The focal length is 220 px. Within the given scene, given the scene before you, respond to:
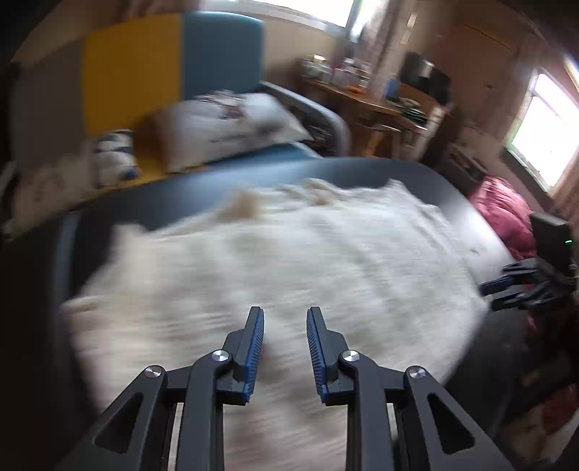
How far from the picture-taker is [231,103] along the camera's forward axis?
67.5 centimetres

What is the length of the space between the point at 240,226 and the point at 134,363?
5.84 inches

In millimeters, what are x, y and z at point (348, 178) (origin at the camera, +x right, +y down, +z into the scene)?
(102, -100, 371)

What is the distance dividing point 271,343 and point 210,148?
0.638 m

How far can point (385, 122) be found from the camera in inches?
50.45

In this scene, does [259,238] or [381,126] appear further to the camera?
[381,126]

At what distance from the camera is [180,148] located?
573 mm

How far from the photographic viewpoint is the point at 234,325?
0.137 m

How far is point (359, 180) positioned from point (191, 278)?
32.6cm

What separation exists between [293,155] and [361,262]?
66.1cm

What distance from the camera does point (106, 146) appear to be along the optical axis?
1.458 feet

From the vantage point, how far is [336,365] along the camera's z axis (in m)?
0.069

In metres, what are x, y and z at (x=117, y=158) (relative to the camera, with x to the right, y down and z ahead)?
(-0.467, -0.224, 0.449)

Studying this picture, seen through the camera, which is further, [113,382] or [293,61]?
[293,61]

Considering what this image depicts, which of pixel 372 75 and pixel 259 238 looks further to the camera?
pixel 372 75

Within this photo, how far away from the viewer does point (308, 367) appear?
12.5 cm

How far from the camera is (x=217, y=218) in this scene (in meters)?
0.213

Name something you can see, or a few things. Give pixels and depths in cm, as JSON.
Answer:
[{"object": "dark table", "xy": [361, 170], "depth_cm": 40.9}, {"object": "cream knit", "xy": [275, 261], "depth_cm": 18.3}]
